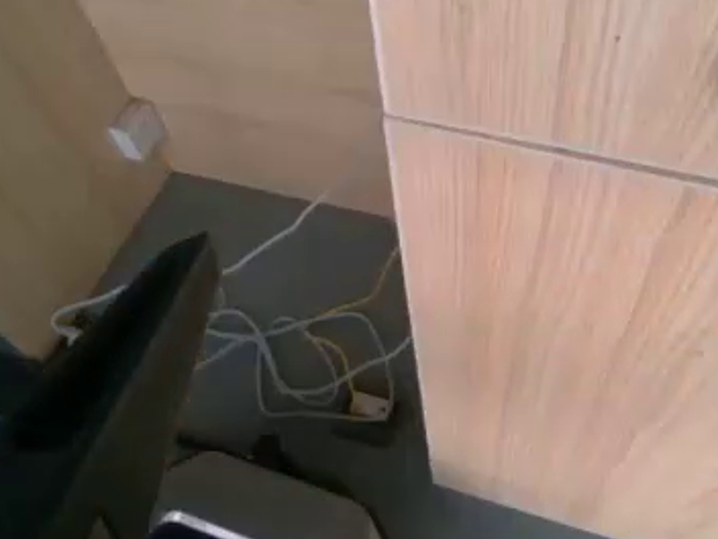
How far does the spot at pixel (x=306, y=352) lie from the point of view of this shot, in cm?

123.8 centimetres

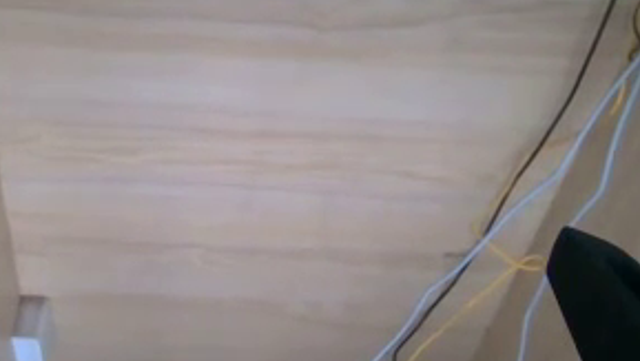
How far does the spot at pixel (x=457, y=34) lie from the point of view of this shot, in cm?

89.0 centimetres

